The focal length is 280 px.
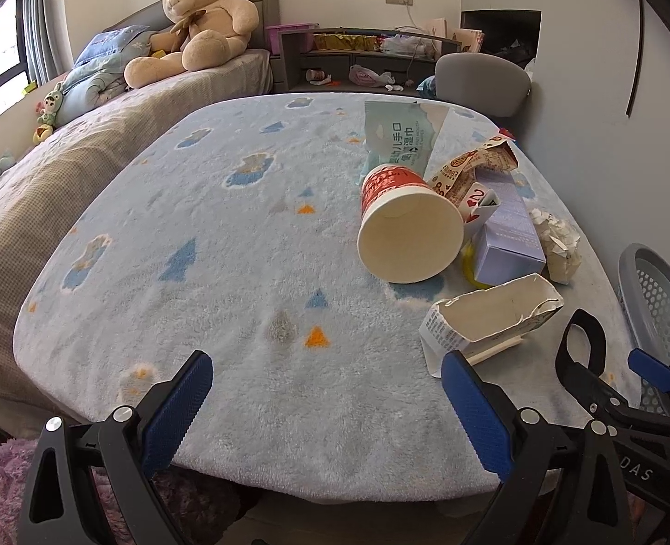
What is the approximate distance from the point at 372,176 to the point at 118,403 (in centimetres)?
25.4

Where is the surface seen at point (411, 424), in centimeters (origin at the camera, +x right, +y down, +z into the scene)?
(4.3, 8.4, 13.8)

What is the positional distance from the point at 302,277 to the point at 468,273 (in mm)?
127

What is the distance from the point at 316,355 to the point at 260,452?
6.8cm

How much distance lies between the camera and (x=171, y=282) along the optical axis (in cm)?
20.6

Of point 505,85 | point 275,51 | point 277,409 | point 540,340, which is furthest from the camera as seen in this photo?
point 275,51

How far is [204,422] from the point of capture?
5.35 inches

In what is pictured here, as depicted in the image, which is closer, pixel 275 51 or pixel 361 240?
pixel 361 240

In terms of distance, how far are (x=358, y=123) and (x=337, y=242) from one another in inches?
11.29

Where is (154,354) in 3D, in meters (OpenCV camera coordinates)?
(-0.126, 0.056, 0.164)

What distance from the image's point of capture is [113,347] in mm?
164

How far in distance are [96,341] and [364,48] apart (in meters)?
1.82

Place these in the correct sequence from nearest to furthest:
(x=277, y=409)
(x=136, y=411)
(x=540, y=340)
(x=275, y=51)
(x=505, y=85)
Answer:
(x=136, y=411), (x=277, y=409), (x=540, y=340), (x=505, y=85), (x=275, y=51)

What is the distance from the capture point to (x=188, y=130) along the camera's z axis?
1.487ft

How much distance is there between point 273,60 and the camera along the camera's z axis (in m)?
1.22

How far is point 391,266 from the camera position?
0.19m

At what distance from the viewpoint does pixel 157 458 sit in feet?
0.19

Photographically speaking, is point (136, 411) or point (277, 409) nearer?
point (136, 411)

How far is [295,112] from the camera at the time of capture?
0.47 meters

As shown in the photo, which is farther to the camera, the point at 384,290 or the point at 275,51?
the point at 275,51

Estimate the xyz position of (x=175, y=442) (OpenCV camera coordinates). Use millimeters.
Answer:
(-52, 55, 69)

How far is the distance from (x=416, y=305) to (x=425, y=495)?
123mm

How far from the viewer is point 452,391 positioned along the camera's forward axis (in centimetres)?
10.0
